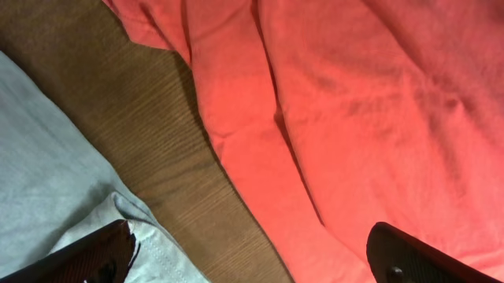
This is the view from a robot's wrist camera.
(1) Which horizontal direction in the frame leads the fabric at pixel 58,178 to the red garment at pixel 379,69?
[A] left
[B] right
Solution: [B] right
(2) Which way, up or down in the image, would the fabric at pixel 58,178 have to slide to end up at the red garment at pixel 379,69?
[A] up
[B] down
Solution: [A] up
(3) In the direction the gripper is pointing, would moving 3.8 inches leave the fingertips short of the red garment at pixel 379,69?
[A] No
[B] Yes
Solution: [B] Yes
